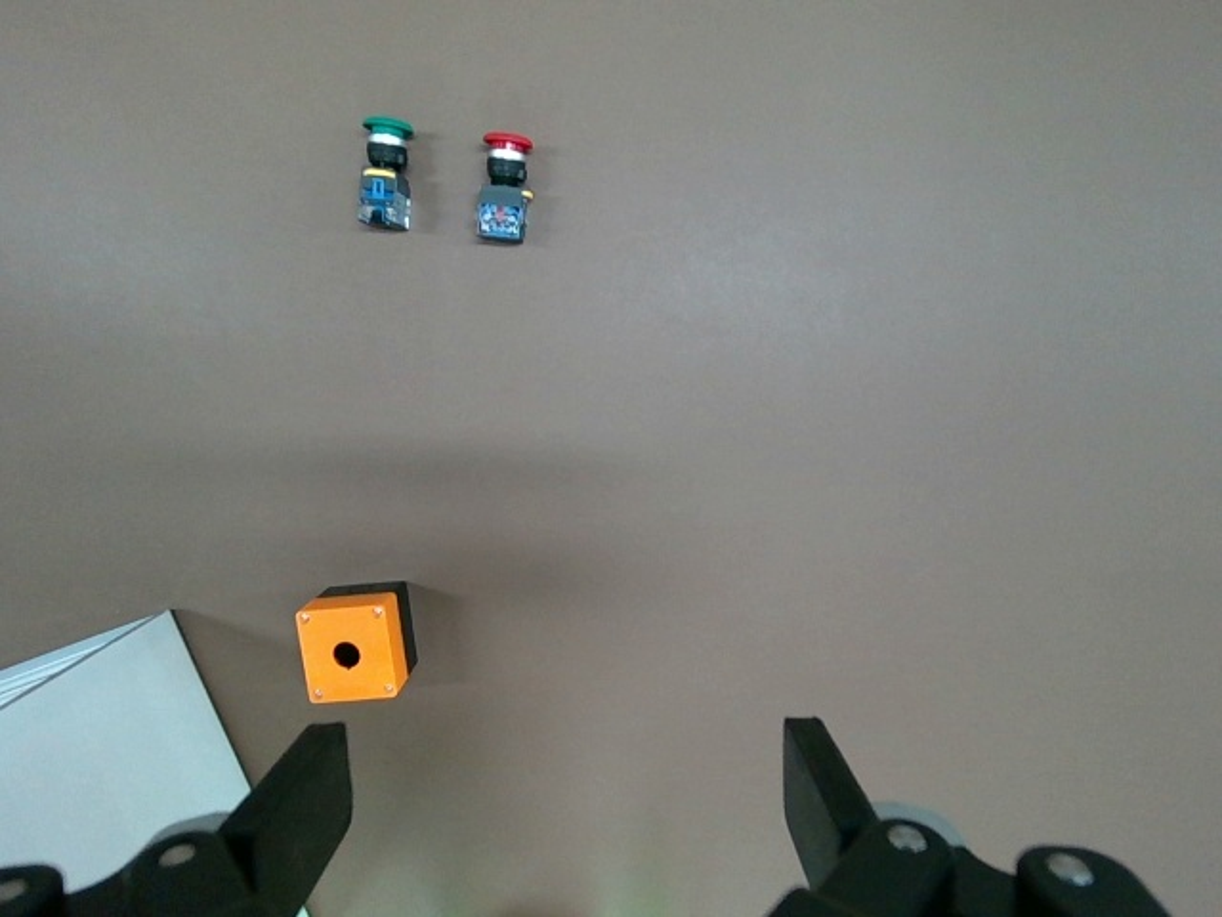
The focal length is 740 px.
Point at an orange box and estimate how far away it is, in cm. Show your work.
Position in the image: (354, 631)
Edge pixels: (300, 648), (412, 638)
Span in the image = sqrt((412 - 300)**2 + (648 - 638)**2) = 112 px
Physical span ~ 8.7 cm
Distance from the camera = focal length * physical span / span in the image = 740 * 8.7 / 112 = 57.5 cm
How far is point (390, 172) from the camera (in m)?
0.556
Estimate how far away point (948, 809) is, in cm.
66.8
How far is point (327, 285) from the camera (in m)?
0.603
